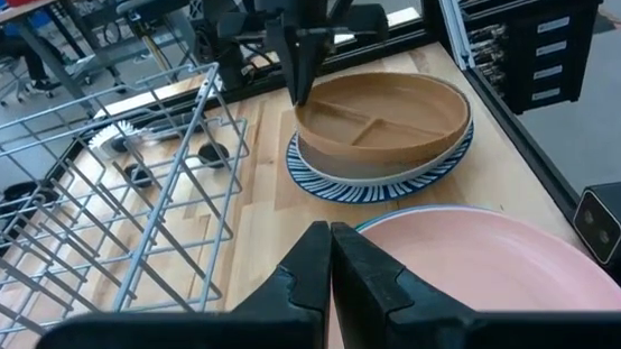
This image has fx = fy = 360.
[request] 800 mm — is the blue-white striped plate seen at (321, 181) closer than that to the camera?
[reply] yep
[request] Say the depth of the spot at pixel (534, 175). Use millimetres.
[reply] about 356 mm
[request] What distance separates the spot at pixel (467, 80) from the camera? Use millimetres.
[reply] about 505 mm
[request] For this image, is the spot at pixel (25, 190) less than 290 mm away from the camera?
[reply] nope
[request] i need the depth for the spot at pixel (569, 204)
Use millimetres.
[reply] about 322 mm
